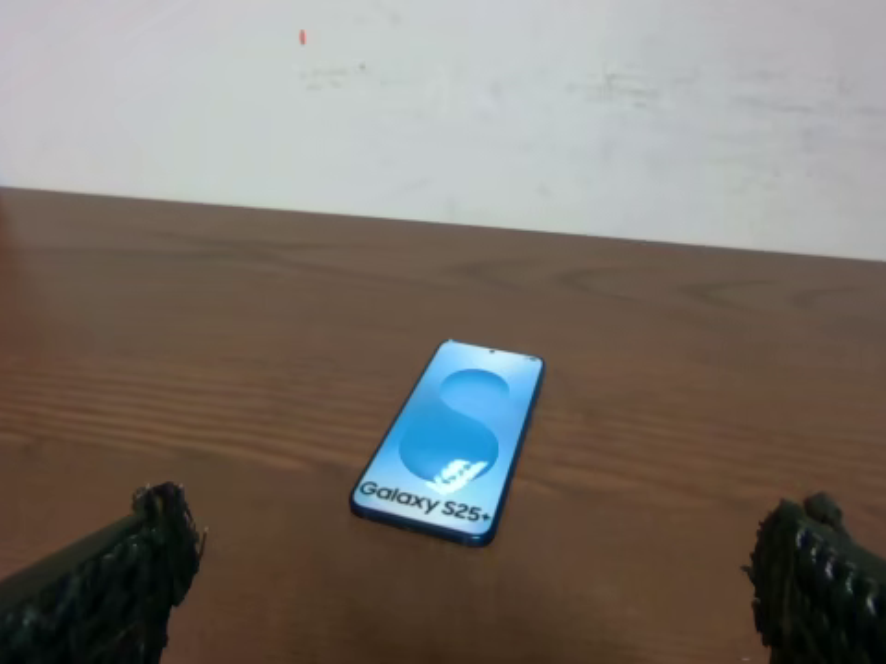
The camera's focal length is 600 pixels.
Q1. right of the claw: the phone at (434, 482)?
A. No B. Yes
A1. A.

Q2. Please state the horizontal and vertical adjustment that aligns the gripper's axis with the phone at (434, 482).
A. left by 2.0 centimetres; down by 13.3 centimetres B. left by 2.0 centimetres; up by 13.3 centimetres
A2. A.

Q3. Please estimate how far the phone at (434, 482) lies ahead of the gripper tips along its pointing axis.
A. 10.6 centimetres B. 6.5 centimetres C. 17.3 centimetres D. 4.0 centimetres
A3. C.

